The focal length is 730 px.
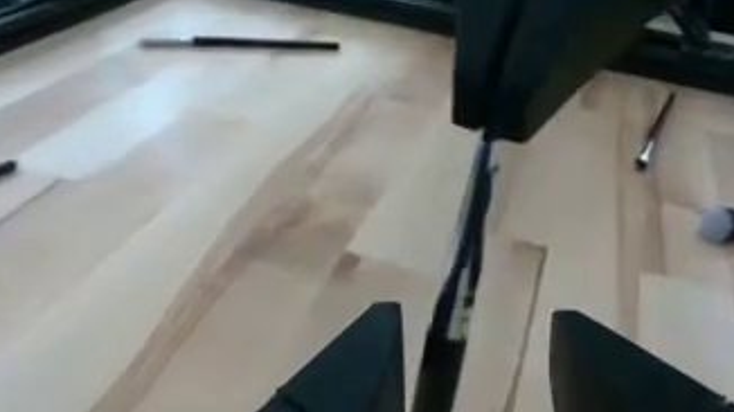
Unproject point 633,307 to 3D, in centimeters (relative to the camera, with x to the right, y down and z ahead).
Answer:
(11.7, 4.4, 31.1)

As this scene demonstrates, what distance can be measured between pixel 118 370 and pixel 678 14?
1.663 ft

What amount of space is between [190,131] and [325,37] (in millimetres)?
190

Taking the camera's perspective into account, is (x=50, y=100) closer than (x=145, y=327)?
No

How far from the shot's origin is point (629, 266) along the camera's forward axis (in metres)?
0.337

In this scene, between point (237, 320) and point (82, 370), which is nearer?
point (82, 370)

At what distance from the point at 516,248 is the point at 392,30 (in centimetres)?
31.1

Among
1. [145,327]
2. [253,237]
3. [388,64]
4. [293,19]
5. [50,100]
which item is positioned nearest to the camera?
[145,327]

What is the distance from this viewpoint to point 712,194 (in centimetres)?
40.7

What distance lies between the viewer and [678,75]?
556 mm

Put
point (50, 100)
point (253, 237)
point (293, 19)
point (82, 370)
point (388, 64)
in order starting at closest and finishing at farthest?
point (82, 370)
point (253, 237)
point (50, 100)
point (388, 64)
point (293, 19)

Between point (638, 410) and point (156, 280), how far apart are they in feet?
0.837

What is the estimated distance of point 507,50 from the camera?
0.085 metres

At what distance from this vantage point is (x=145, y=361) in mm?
262

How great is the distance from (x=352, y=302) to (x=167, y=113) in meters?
0.195

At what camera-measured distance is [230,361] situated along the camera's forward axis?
10.44 inches

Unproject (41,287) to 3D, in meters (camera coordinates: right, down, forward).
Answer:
(-0.125, 0.031, 0.291)

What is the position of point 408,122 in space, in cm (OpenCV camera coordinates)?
(2.6, -5.1, 45.0)

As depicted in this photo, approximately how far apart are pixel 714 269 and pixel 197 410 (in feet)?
0.810

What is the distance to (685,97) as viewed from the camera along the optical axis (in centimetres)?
53.4

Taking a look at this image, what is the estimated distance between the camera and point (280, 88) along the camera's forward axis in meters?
0.476

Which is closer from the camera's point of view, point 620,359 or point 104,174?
point 620,359

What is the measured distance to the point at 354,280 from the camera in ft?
1.022
